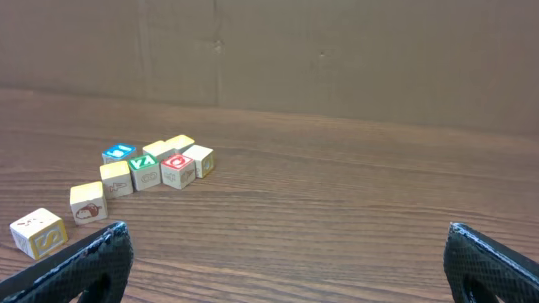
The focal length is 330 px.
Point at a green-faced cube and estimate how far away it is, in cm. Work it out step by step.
Location: (143, 164)
Opposite edges: (142, 156), (149, 187)
Span in the image = sqrt((149 - 142)**2 + (187 - 156)**2) = 32 px
Real span ~ 4.0 cm
Distance from the camera = focal length * real span / span in the image = 330 * 4.0 / 32 = 41.2 cm
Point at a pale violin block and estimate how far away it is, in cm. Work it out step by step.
Location: (114, 171)
Opposite edges: (113, 163), (119, 195)
Span in the image = sqrt((119 - 113)**2 + (195 - 163)**2) = 33 px
Real span ~ 3.8 cm
Distance from the camera = focal length * real span / span in the image = 330 * 3.8 / 33 = 38.0 cm
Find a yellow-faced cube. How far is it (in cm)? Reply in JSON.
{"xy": [39, 232], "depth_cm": 29.3}
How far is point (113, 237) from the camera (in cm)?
8.6
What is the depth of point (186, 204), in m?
0.380
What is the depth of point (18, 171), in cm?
41.8
